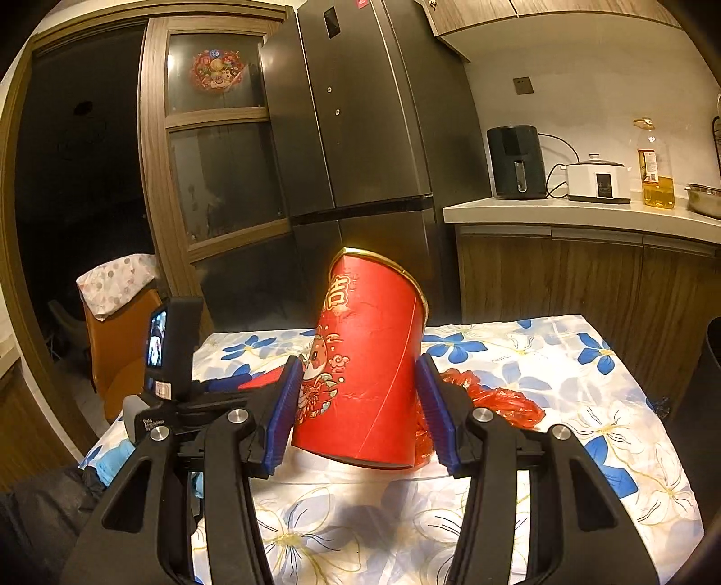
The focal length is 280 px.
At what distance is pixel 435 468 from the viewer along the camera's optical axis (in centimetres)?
19.5

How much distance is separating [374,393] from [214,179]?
126.3 centimetres

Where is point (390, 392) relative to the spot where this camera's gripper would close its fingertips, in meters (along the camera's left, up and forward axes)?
(-0.011, 0.000, -0.029)

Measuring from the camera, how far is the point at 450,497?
6.50 inches

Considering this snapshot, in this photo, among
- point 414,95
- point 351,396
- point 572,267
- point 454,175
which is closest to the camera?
point 351,396

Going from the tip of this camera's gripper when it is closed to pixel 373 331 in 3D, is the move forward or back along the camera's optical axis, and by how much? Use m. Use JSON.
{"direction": "back", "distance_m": 0.021}

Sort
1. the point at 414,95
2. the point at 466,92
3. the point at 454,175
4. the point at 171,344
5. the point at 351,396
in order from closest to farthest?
the point at 351,396 → the point at 171,344 → the point at 414,95 → the point at 454,175 → the point at 466,92

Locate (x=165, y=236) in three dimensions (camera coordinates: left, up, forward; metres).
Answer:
(0.764, 0.233, 0.886)

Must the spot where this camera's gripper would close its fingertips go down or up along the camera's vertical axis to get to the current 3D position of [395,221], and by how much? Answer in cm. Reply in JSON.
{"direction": "up", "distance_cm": 26.4}

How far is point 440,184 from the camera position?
2.677ft

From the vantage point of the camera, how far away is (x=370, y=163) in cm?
80.5

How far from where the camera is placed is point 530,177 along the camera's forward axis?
82.7cm

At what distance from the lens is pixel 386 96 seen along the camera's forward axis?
2.176 ft

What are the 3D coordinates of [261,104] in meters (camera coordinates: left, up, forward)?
(0.495, 0.970, 1.107)

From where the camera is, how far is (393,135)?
2.331 ft

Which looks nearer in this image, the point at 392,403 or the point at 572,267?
the point at 392,403

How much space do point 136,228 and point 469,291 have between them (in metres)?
2.229

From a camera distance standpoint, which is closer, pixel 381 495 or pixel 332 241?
pixel 381 495

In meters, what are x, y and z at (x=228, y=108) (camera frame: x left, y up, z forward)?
(0.619, 0.885, 0.991)

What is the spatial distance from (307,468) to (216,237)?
3.577ft

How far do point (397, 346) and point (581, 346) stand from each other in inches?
14.69

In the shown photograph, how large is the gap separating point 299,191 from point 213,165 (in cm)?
42.8

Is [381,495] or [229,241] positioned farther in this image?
[229,241]

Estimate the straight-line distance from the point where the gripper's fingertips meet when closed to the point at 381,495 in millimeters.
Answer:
137

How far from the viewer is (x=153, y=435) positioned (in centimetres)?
5.9

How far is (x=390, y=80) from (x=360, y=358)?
33.11 inches

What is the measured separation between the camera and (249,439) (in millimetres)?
68
